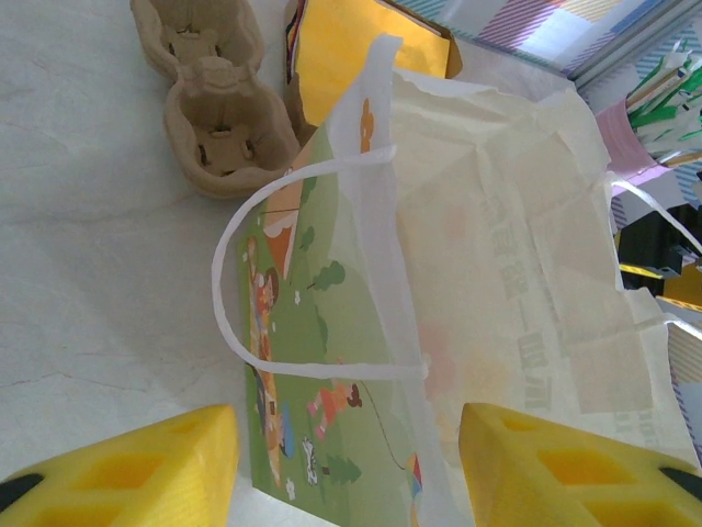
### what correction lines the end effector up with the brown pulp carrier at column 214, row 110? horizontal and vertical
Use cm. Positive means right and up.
-11.5, 2.9

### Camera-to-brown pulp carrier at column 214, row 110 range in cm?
37.9

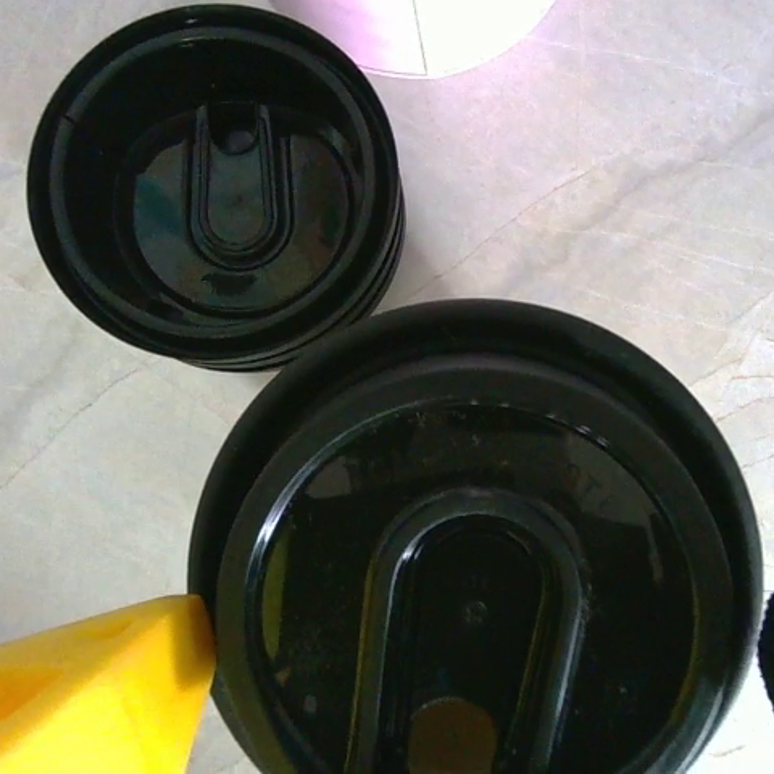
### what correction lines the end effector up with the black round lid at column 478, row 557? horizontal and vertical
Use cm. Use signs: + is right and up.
-0.1, 1.1

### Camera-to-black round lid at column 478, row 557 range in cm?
9.0

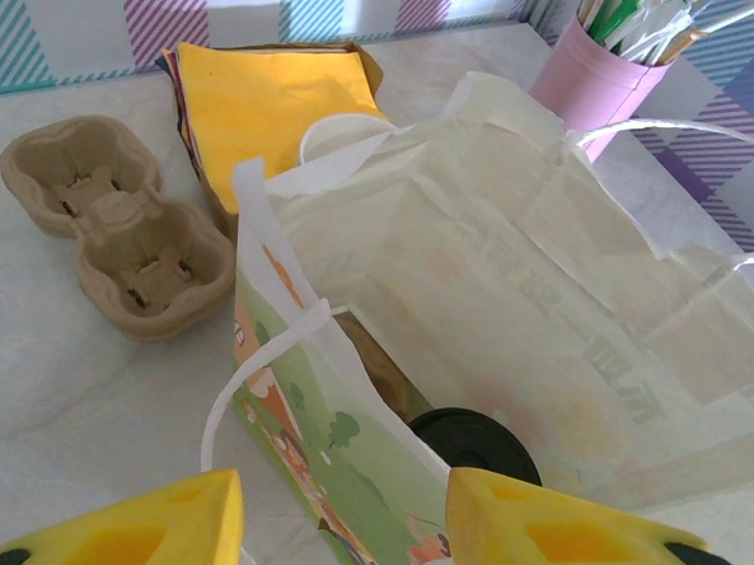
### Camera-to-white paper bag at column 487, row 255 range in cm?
26.8

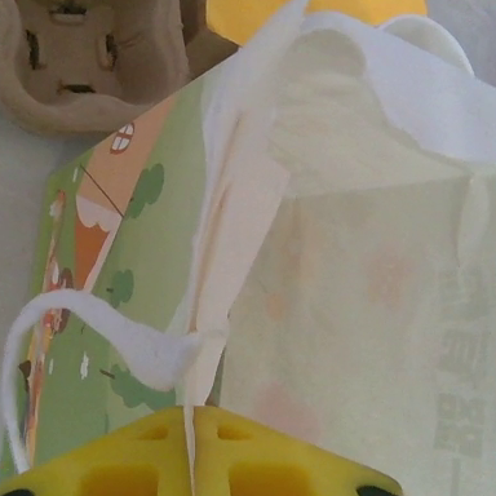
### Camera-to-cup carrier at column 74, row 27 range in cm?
29.2

